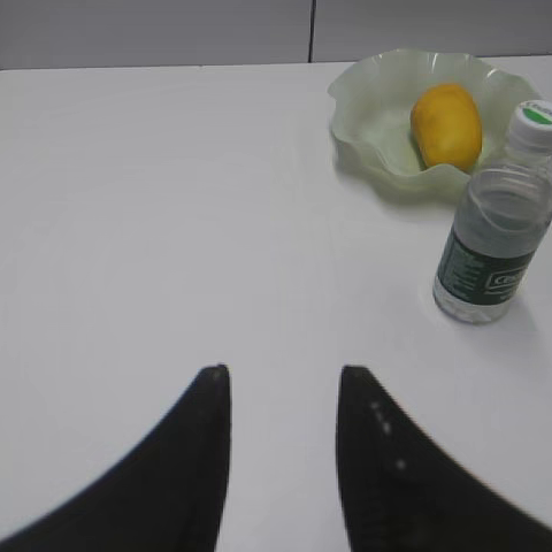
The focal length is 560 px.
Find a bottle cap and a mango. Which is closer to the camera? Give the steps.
Bottle cap: pixel (539, 121), depth ≈ 32.1 cm
Mango: pixel (445, 117), depth ≈ 52.8 cm
Depths: 32.1 < 52.8
Answer: bottle cap
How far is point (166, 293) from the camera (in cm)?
44.2
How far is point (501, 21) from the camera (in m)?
0.69
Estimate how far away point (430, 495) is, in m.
0.07
